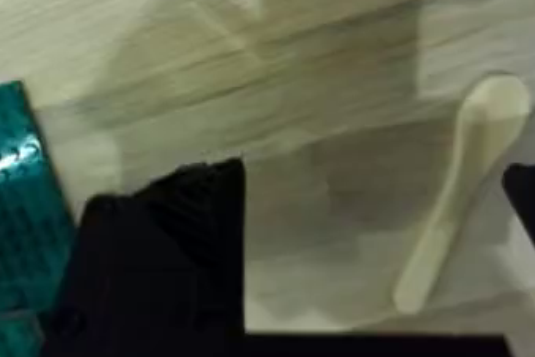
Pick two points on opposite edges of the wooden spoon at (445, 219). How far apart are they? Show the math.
Physical size ≈ 11.3 cm
Endpoints: (404, 313), (510, 74)
Size in pixels = √((510 - 404)² + (313 - 74)²) = 261 px
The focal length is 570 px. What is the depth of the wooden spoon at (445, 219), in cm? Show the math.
Depth = focal length · physical size / size in pixels = 570 · 11.3 / 261 = 24.7 cm
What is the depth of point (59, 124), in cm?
23.3
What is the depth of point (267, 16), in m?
0.216
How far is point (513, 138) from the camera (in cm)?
22.8
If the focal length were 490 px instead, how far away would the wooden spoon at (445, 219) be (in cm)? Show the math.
Depth = focal length · physical size / size in pixels = 490 · 11.3 / 261 = 21.2 cm
